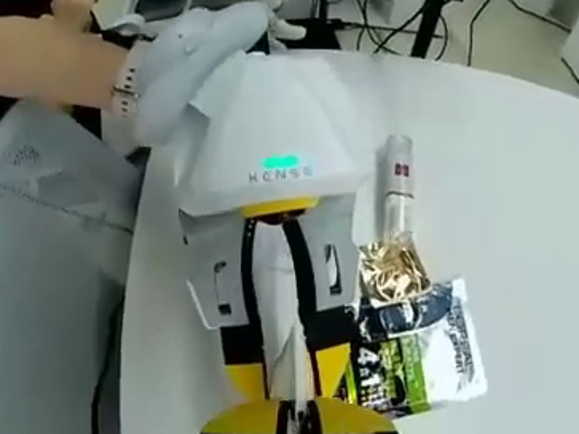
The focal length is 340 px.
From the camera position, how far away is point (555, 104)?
457mm

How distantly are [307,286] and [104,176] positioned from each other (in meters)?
0.268

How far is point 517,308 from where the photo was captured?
0.288 m

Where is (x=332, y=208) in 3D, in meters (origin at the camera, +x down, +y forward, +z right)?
(-0.004, 0.165, 0.021)

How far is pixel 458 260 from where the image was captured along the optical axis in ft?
1.030

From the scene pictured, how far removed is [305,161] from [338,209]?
71 millimetres

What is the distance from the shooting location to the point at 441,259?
314mm

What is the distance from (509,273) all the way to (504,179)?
130mm

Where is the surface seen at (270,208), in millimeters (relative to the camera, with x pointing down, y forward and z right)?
(-3, 107, -6)

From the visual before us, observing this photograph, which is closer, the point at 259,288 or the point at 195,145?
the point at 195,145

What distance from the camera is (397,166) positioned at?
33.2cm

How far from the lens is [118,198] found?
1.127ft

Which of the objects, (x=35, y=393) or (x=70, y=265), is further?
(x=70, y=265)

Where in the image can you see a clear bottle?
(394,187)

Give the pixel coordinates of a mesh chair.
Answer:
[19,347]

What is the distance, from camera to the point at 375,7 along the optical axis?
178.5 centimetres

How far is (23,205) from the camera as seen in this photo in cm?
23.8

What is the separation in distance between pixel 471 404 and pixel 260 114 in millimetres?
307

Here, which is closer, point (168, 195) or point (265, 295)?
point (265, 295)
